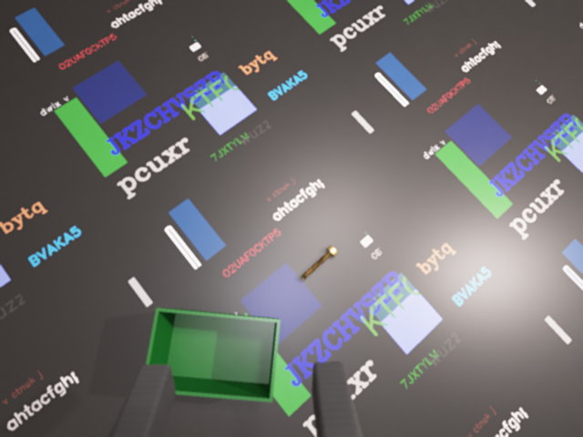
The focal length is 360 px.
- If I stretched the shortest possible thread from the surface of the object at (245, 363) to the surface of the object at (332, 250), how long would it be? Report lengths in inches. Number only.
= 1
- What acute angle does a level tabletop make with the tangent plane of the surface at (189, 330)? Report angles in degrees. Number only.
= 0
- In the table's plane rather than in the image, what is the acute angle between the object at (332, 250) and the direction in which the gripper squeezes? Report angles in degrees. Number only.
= 41
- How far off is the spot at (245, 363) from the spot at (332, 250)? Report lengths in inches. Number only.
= 4
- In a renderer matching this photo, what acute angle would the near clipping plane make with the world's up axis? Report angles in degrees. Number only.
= 75
